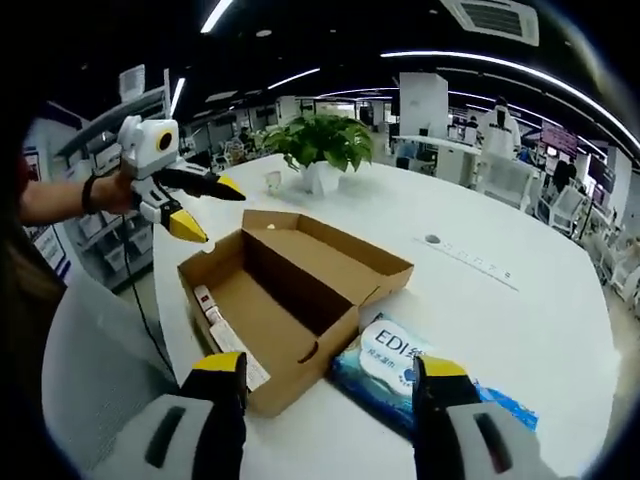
Depth comparison of the surface at (229, 229) and the surface at (475, 272): the farther is the surface at (229, 229).
Depth comparison of the surface at (452, 323) and the surface at (457, 183): the farther is the surface at (457, 183).
Depth comparison of the surface at (285, 112) and the surface at (441, 317): the farther is the surface at (285, 112).
Measured from the camera, the surface at (232, 283) is 39.4 centimetres away.
The segment joining the surface at (285, 112) and the surface at (475, 272) has a length of 693.3 centimetres.
distance from the surface at (452, 323) to the surface at (441, 317) is roughly 2.2 centimetres
